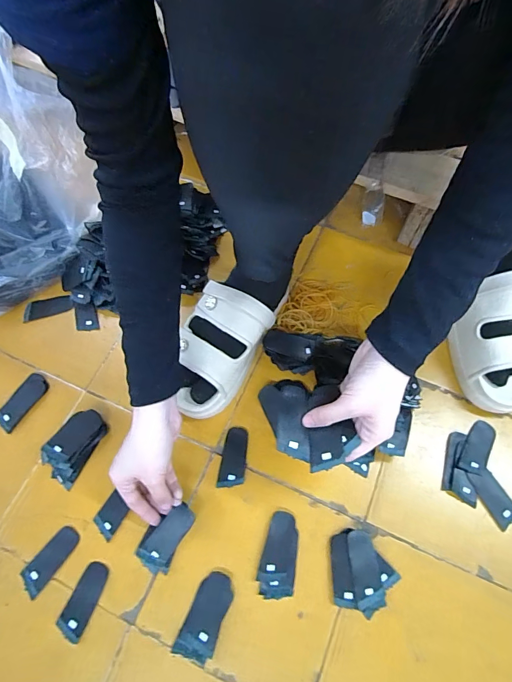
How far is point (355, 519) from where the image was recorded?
0.442 metres

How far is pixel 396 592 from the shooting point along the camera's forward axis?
1.342 ft

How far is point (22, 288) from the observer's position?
531 mm

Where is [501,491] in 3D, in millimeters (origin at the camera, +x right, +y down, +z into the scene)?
(296, 182, 446)

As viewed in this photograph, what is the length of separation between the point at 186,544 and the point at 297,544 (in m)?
0.129

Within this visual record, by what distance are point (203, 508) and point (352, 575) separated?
184mm

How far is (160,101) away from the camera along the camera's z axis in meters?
0.286

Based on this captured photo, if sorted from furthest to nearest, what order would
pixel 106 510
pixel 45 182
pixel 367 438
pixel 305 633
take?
pixel 45 182, pixel 106 510, pixel 305 633, pixel 367 438

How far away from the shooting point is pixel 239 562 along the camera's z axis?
419 millimetres

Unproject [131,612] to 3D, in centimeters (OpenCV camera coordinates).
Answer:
(-13.8, 30.0, 40.8)

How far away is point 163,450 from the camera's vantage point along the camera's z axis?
38.5cm

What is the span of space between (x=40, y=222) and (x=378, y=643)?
0.681 meters

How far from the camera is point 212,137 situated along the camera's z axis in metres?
0.262

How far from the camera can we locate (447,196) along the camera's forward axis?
316 millimetres

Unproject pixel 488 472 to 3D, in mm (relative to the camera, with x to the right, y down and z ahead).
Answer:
(285, 162, 454)

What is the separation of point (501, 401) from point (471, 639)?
262 millimetres

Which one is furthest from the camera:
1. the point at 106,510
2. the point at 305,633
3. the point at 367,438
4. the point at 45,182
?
the point at 45,182

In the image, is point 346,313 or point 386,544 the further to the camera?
point 346,313

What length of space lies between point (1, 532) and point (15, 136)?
500 millimetres

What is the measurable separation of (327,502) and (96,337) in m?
0.391

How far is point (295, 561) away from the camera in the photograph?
16.55 inches

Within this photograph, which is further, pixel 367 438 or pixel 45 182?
pixel 45 182

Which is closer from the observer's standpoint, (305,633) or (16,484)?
(305,633)
